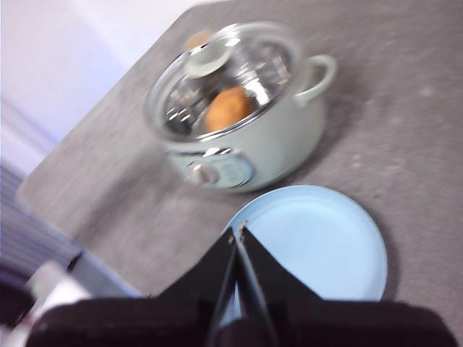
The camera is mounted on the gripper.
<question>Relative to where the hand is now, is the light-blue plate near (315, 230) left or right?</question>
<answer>Right.</answer>
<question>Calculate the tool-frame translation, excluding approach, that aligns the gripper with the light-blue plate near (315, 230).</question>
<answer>3.8 inches to the right and 5.5 inches down.</answer>
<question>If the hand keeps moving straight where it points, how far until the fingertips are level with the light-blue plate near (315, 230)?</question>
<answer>9.2 inches.</answer>
